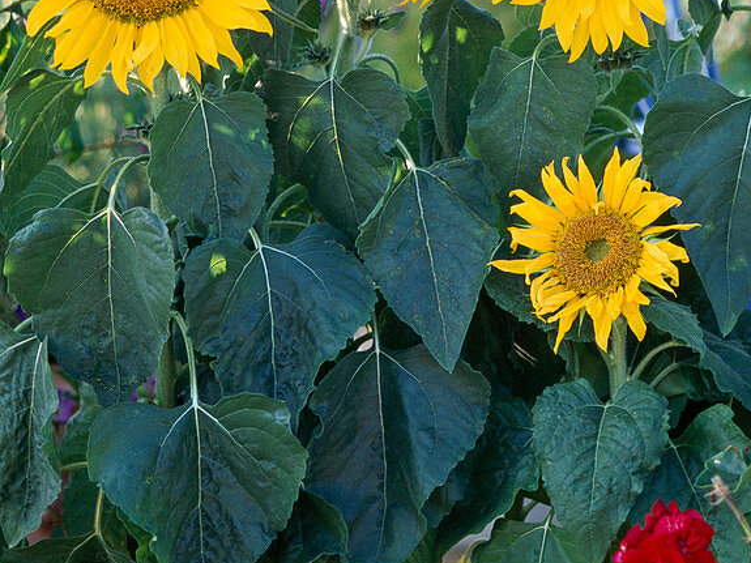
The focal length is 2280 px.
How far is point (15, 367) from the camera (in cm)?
147.3
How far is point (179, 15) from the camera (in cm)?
142.8
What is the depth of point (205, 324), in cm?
146.7
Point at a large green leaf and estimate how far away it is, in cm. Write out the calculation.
Position in the image: (734, 179)
Edge pixels: (717, 84), (729, 328)
Size in the image = √((729 − 717)² + (328 − 84)²) = 244 px
Real size ≈ 15.6 cm
Depth = focal length × real size ÷ size in the image = 2280 × 15.6 ÷ 244 = 145.8 cm
